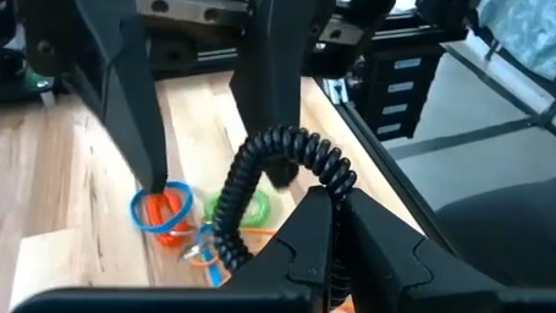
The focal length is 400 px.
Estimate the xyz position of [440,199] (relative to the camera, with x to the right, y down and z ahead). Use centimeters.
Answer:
(62.9, 16.7, 150.1)

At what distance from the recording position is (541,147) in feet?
5.756

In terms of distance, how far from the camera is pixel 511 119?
6.255 feet

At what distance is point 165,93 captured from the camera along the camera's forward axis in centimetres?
47.5

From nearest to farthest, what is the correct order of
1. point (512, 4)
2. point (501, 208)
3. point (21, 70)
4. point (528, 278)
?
point (21, 70), point (528, 278), point (501, 208), point (512, 4)

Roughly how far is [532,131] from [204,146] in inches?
76.30

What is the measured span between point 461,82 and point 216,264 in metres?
2.191

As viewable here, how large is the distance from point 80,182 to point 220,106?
0.165 metres

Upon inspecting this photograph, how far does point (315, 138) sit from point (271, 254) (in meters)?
0.045

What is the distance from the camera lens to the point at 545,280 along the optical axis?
54.5cm

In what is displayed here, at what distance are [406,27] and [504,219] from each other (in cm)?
34.3

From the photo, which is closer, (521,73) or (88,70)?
(88,70)

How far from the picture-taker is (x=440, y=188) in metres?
1.546

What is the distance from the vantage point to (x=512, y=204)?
0.634 meters

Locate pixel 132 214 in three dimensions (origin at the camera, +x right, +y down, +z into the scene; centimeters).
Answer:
(-12.0, 4.8, 33.7)

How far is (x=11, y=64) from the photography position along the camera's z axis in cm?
44.4

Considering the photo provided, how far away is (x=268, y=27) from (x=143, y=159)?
0.216 feet

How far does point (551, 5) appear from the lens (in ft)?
6.318

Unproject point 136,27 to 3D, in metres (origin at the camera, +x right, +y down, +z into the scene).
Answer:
(-0.043, -0.039, 0.120)

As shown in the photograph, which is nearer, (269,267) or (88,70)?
(269,267)

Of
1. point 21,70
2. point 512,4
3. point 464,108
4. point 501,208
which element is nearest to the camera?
point 21,70

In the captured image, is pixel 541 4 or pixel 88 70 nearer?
pixel 88 70

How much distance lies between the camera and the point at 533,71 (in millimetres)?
2070
